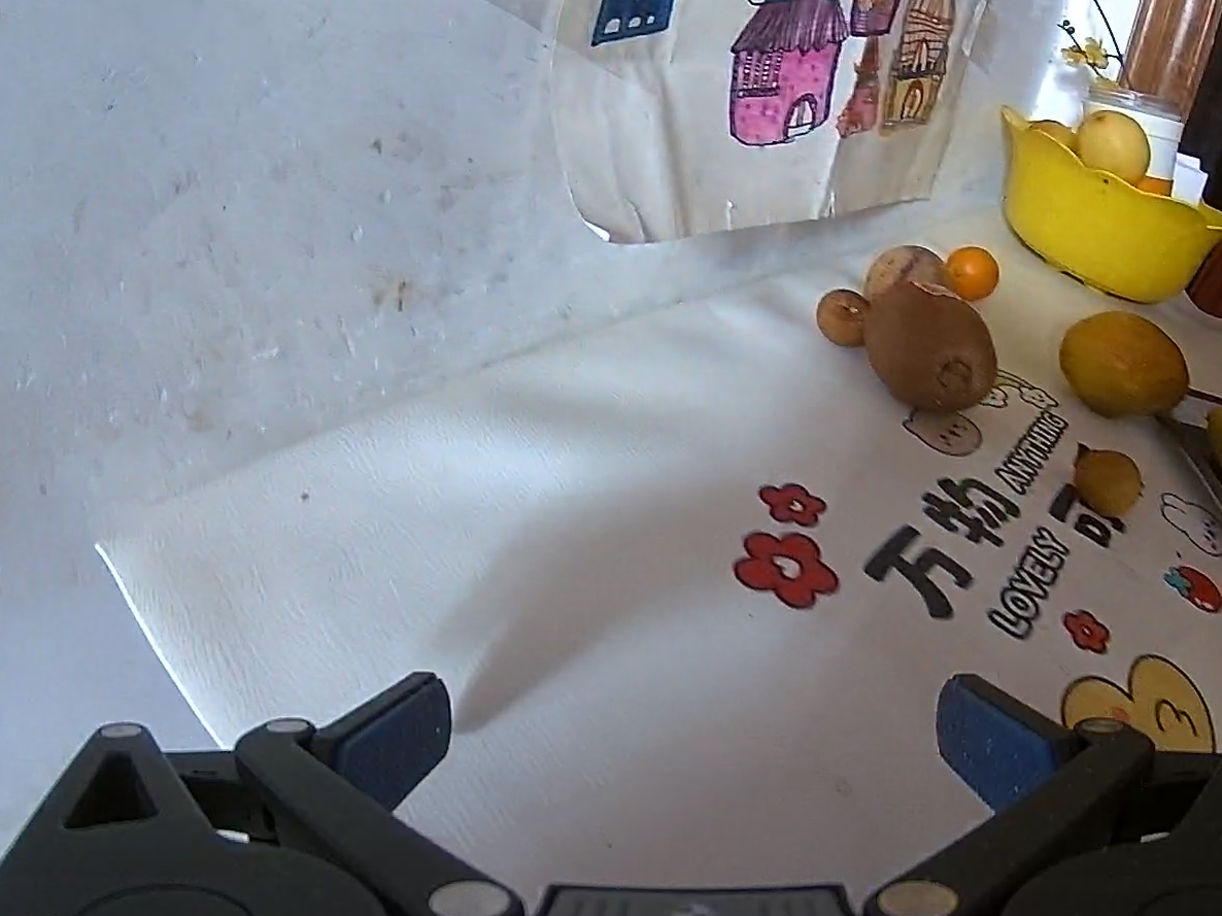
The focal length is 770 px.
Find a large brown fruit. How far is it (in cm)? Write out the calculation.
Location: (929, 345)
Edges: (878, 297), (981, 399)
Size in pixels = √((981 − 878)² + (399 − 297)²) = 145 px
Physical size ≈ 5.8 cm
Depth = focal length × physical size / size in pixels = 770 × 5.8 / 145 = 30.8 cm
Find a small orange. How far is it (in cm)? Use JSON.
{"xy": [970, 266], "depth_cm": 41.9}
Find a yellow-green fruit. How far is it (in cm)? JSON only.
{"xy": [1124, 369], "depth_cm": 32.8}
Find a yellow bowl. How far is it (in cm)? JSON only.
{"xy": [1129, 243], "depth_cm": 46.5}
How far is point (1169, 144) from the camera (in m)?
0.449
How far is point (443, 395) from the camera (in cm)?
24.8
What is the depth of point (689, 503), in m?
0.235
